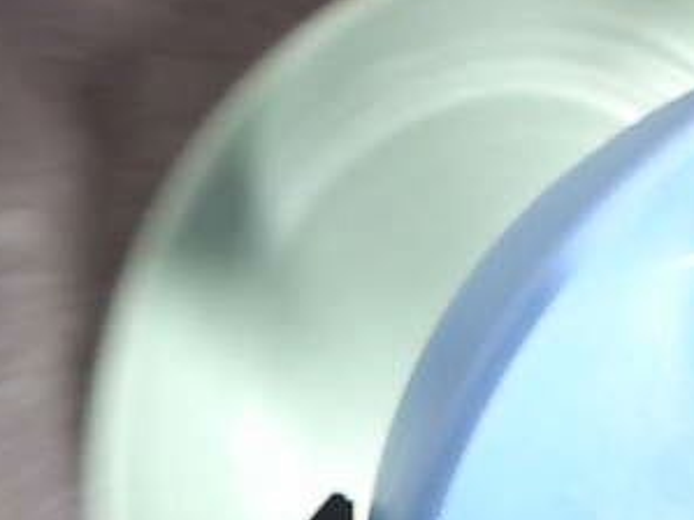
Q: distance from camera to the point at column 597, row 179? Report lengths in inches. No need to be exact.
A: 4 inches
Q: distance from camera to the point at column 432, row 121? Report lengths in inches. No need to be exact.
A: 9 inches
Q: distance from camera to the point at column 77, row 87? Report lengths in inches. No need to be exact.
A: 8 inches
Q: distance from camera to the point at column 319, row 66? Report lengths in inches. No need to be exact.
A: 8 inches
Q: distance from camera to the point at column 277, row 402? Report lengths in inches. No need to be exact.
A: 9 inches
Q: distance from camera to the point at column 409, row 152? Report lengths in inches. No need to be exact.
A: 9 inches
Q: please estimate depth for the point at column 286, row 244
Report lengths in inches. No need to be exact.
A: 9 inches
Q: how far apart the point at column 432, row 121 and the point at column 277, row 402
Report lengths in inches. No need to be exact.
A: 3 inches
